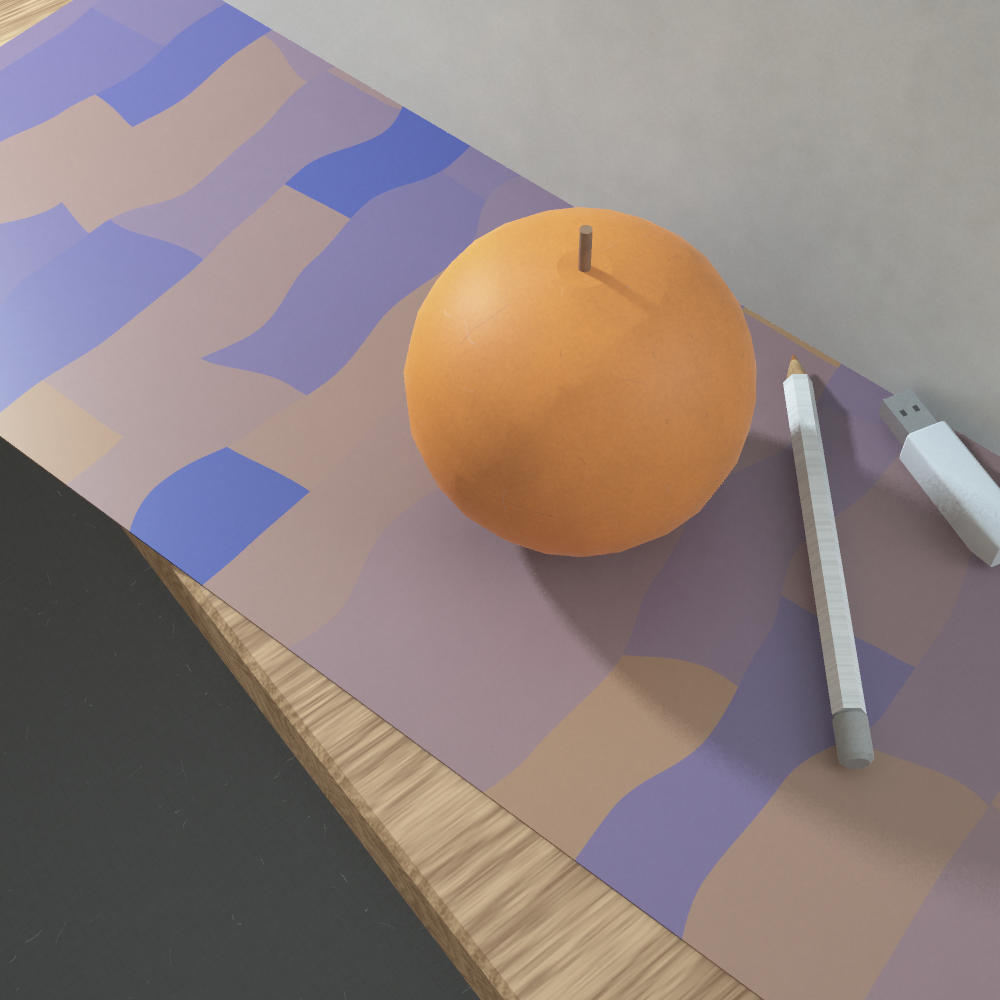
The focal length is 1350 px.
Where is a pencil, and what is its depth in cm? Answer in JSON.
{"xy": [827, 574], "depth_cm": 29.7}
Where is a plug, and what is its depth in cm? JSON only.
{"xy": [947, 474], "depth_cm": 30.8}
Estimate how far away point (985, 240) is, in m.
0.28
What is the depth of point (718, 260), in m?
0.35
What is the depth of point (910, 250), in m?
0.30
